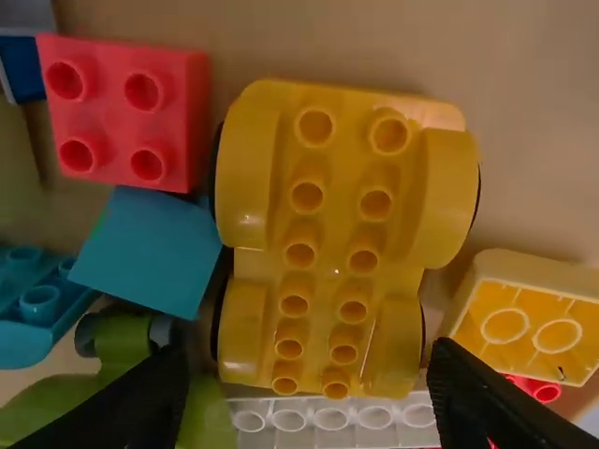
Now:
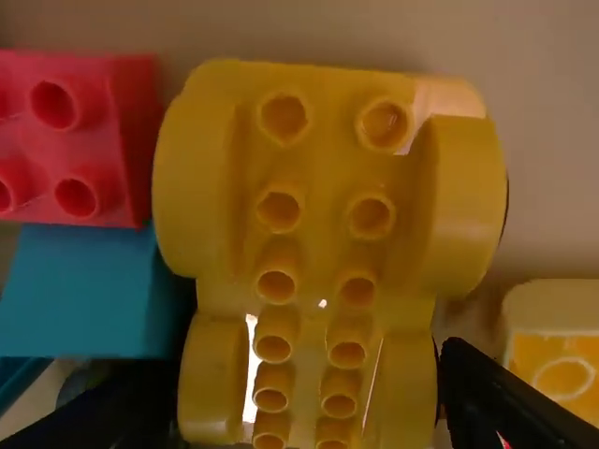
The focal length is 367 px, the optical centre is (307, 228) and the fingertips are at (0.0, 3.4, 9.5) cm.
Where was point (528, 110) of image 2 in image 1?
[500, 120]
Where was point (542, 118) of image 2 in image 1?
[511, 126]
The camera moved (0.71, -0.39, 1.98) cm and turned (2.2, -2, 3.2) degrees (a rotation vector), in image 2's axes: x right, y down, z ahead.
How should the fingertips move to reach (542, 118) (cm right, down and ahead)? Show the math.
In image 1: (511, 126)
Lens distortion: small
Corrected for the turn = (511, 126) rotated by (-2.2, 2, -3.2) degrees = (520, 128)
Parallax in x = 520 - 542 = -22 px
Pixels from centre = 520 - 307 = 213 px
Depth = (focal length · move right - pixels from centre · move ahead) / parallax = (367 · 0.71 - 213 · 1.98) / (-22) = (260.57 - 421.74) / (-22) = -161.17 / (-22) = 7.3 cm
Right of the camera = (x - centre x) · depth / focal length = (542 - 307) · 7.3 / 367 = 4.7 cm
Down from the camera = (y - centre y) · depth / focal length = (118 - 228) · 7.3 / 367 = -2.2 cm
From the fingertips = (right, down, depth) - fingertips = (4.7, -2.2, 7.3) - (0.0, 3.4, 9.5) = (4.7, -5.6, -2.2) cm
Would closing now pinch that exact spot? no
